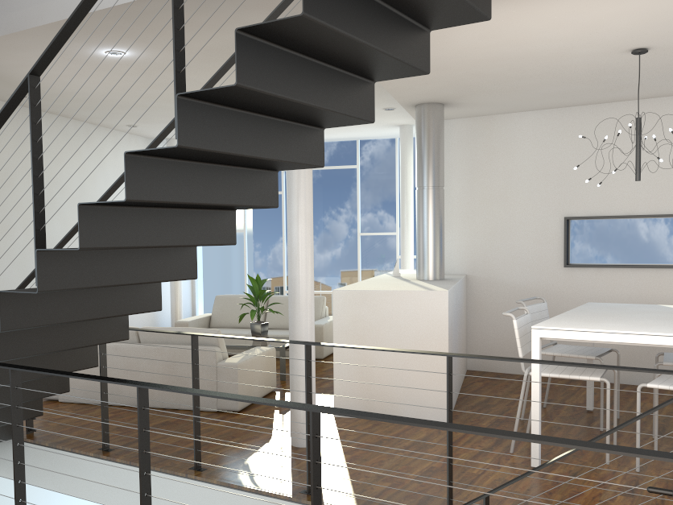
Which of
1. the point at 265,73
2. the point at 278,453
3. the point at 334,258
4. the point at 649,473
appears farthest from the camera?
the point at 334,258

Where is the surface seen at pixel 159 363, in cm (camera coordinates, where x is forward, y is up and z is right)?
(493, -78, -124)

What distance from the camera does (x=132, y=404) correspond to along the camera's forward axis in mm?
4997

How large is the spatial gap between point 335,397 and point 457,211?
7.73 feet

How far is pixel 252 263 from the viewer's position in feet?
31.3

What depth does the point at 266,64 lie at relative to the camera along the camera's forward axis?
91.3 inches

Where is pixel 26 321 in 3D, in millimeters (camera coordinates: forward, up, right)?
(2920, -288, -1294)

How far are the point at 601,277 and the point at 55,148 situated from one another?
16.7 feet

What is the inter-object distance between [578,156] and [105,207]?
425 centimetres

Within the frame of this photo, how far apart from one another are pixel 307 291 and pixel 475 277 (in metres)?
2.64

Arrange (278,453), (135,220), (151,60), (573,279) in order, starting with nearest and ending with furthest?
(135,220), (278,453), (151,60), (573,279)

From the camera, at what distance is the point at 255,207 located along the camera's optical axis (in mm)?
3111

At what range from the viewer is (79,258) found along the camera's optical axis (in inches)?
113

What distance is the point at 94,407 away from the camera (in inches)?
197

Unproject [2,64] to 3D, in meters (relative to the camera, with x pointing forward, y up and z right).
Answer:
(4.85, 1.29, -2.29)

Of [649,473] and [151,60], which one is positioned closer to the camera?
[649,473]

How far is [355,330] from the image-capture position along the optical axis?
465 cm

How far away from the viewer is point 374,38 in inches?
96.0

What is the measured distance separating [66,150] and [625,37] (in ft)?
17.2

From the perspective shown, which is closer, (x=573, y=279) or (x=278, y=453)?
(x=278, y=453)

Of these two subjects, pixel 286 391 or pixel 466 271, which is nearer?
pixel 286 391

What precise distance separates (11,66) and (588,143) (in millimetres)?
4350

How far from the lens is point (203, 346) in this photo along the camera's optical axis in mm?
4868
